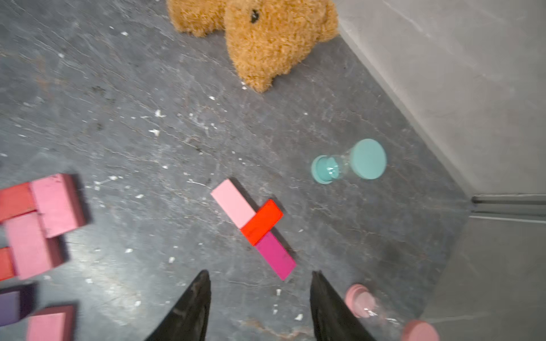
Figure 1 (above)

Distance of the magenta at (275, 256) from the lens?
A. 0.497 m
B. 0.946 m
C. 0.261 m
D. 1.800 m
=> C
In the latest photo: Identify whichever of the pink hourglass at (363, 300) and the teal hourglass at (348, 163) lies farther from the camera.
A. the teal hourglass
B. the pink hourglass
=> B
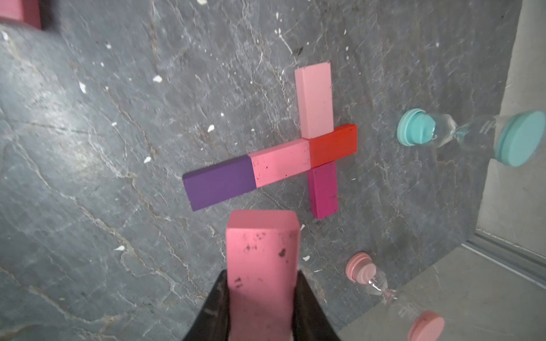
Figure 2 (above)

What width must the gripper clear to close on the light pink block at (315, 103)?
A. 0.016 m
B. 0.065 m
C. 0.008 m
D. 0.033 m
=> D
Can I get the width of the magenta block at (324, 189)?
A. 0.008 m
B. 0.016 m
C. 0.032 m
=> C
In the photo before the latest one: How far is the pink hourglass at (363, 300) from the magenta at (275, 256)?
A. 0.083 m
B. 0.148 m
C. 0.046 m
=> B
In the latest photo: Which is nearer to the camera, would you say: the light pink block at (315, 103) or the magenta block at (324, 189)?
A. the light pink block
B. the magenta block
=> A
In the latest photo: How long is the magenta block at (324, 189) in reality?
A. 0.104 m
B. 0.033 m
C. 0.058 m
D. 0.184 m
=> C
